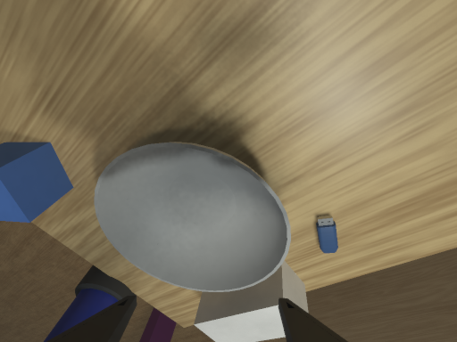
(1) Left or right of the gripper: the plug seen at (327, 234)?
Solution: Right.
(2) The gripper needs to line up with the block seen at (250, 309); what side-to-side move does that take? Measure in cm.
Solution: Right by 3.4 cm.
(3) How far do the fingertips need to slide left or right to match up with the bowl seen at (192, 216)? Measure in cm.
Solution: Left by 3.0 cm.
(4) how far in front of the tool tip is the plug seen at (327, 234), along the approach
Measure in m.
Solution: 0.115 m.
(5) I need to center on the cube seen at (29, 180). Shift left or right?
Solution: Left.
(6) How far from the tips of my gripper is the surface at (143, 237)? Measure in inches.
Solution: 6.3 in.
